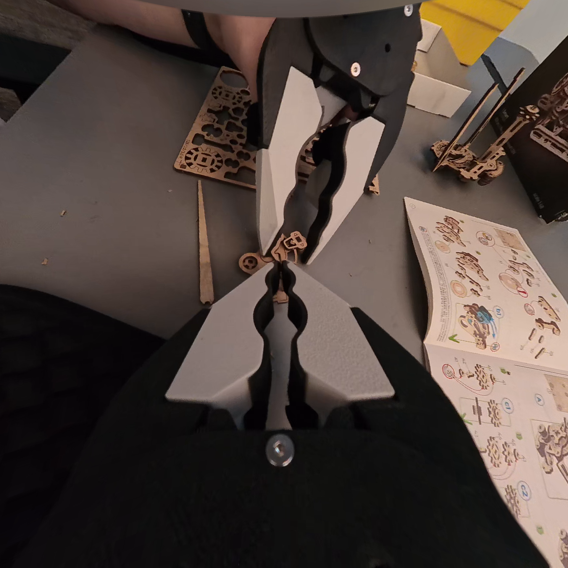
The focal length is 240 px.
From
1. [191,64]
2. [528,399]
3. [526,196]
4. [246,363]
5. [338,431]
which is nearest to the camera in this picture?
[338,431]

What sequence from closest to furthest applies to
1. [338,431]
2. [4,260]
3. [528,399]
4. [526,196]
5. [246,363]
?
[338,431] < [246,363] < [4,260] < [528,399] < [526,196]

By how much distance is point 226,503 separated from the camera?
1.69 inches

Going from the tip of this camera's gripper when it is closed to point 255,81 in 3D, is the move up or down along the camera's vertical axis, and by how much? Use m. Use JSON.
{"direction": "up", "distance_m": 0.117}

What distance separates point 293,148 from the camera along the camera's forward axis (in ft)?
0.452

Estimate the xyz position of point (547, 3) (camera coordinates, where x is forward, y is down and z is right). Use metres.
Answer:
(1.893, -2.228, 2.090)

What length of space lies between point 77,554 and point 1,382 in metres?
0.111

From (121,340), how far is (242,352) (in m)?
0.082

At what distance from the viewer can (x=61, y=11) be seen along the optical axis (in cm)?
133.9

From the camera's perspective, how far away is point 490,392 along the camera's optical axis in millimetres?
174

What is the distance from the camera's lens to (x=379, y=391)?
65 millimetres

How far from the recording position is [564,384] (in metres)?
0.191

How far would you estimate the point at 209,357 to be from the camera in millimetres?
75

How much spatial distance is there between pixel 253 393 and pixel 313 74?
167 millimetres

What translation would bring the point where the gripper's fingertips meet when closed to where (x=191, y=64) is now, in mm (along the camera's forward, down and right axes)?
(102, -223, -98)

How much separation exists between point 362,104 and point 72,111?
22.8 cm

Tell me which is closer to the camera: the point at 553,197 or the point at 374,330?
the point at 374,330

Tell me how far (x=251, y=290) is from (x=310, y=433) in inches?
2.56

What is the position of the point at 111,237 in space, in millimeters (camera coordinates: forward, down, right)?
(160, -31, -116)

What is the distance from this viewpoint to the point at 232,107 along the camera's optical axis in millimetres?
236

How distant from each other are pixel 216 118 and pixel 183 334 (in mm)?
226

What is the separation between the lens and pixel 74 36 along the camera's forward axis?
1277mm

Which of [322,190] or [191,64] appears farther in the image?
[191,64]

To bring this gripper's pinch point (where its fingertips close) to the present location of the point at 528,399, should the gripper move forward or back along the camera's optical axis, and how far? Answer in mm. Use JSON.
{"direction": "forward", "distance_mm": 25}

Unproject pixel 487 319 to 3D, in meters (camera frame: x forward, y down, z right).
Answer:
(0.187, 0.028, 0.160)

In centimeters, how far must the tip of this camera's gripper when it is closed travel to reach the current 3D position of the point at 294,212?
7.2
